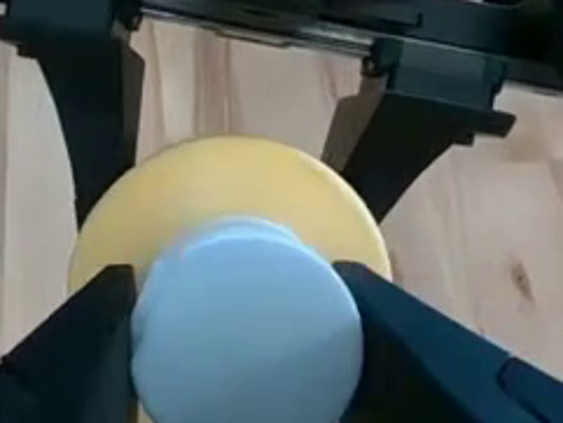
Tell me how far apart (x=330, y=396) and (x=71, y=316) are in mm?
31

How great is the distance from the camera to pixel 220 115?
42.5cm

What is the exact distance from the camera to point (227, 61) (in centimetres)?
44.2

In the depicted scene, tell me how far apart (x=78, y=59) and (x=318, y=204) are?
0.247 ft

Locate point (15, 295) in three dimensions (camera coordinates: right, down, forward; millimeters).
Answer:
(-131, 41, 362)

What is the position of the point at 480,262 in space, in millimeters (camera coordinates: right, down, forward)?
(99, 25, 406)

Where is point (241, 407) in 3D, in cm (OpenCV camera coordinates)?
(-0.5, 2.2, 8.8)

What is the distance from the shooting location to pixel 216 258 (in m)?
0.086

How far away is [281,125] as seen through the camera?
0.428 metres

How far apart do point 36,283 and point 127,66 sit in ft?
0.746

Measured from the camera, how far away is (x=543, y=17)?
16.8cm

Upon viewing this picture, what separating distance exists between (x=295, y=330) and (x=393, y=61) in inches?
3.98

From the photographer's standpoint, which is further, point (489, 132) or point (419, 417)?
point (489, 132)

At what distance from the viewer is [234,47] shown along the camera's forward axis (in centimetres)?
44.7

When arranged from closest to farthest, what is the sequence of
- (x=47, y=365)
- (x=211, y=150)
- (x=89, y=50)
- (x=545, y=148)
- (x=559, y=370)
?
(x=47, y=365), (x=211, y=150), (x=89, y=50), (x=559, y=370), (x=545, y=148)

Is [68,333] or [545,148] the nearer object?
[68,333]

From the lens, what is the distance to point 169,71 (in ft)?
1.423

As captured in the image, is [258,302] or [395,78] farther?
[395,78]

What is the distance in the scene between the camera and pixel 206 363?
0.087 metres

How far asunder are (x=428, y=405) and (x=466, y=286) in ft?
1.090

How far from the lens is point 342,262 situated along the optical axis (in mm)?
110

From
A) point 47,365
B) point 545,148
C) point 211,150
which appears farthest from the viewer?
point 545,148
